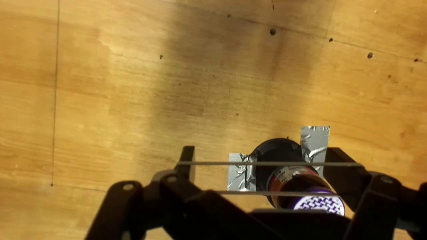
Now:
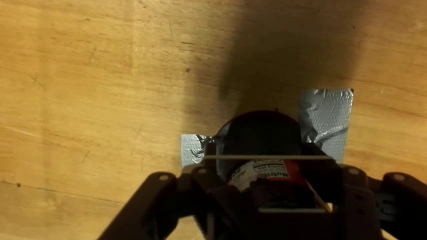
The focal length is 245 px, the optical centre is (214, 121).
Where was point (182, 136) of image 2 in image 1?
[230, 154]
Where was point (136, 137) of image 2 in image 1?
[200, 155]
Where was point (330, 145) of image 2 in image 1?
[318, 158]
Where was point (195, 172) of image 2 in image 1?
on the gripper
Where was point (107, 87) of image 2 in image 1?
[185, 124]
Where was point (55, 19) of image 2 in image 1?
[159, 83]
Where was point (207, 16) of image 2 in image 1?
[251, 84]
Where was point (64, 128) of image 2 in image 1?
[151, 150]
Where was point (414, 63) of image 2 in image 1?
[360, 112]
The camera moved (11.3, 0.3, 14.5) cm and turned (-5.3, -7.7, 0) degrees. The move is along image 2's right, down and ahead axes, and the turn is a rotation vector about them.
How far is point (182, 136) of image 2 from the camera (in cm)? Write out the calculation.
Same point in image 1: (230, 154)
Lens distortion: small
Without the rotation = (230, 154) rotated by (5.3, 7.7, 0) degrees = (263, 131)
Disparity in x = 263 - 182 = 81 px
Pixels from centre = 263 - 214 = 49 px
Depth = (focal length × move right - pixels from centre × move ahead) / disparity = (245 × 11.3 - 49 × 14.5) / 81 = (2768.5 - 710.5) / 81 = 2058 / 81 = 25.4 cm
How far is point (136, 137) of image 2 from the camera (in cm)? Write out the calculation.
Same point in image 1: (200, 155)
Lens distortion: small
Without the rotation = (200, 155) rotated by (5.3, 7.7, 0) degrees = (233, 132)
Disparity in x = 233 - 136 = 97 px
Pixels from centre = 233 - 214 = 19 px
Depth = (focal length × move right - pixels from centre × move ahead) / disparity = (245 × 11.3 - 19 × 14.5) / 97 = (2768.5 - 275.5) / 97 = 2493 / 97 = 25.7 cm
